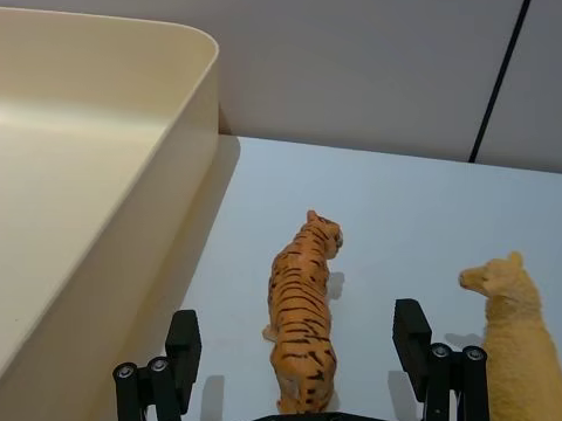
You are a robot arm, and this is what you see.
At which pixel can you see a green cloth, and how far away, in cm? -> green cloth not visible
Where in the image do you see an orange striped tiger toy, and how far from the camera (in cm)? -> (303,315), 17.7 centimeters
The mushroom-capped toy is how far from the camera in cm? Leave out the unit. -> no mushroom-capped toy in view
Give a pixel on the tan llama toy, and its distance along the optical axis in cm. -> (527,385), 15.1 centimeters
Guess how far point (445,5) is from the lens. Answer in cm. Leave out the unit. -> 28.1
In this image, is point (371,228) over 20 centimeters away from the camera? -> yes
